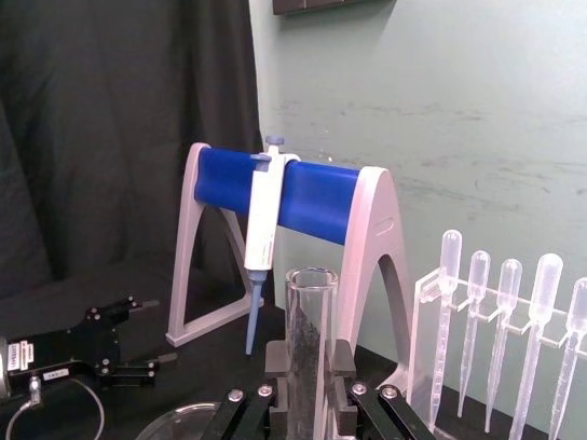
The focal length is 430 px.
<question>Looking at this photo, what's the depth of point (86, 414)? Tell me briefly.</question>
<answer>It's about 47.2 cm away.</answer>
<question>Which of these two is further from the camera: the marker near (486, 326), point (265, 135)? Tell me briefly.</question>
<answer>This image doesn't seem to have a marker in it.</answer>
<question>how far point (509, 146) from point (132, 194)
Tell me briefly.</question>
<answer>That's roughly 68.8 cm.</answer>
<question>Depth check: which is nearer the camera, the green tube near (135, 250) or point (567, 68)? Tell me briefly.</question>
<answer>This photo doesn't show any green tube.</answer>
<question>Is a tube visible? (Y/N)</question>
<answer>Y</answer>
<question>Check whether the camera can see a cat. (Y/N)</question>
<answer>N</answer>
